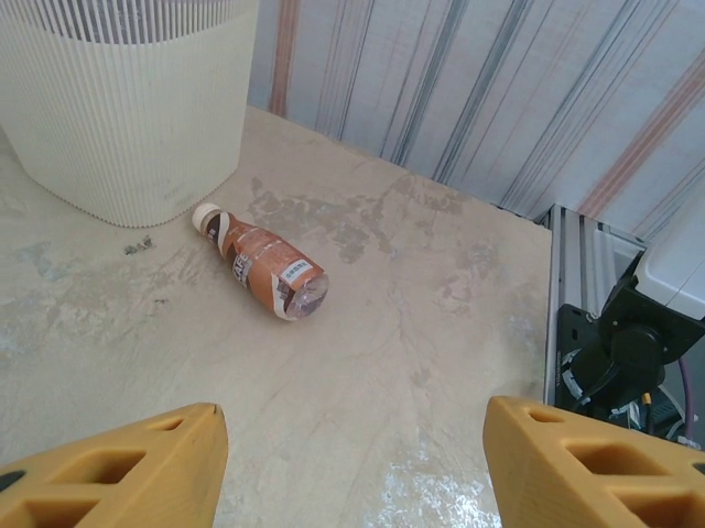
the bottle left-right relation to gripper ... left
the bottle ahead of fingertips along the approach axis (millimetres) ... 264
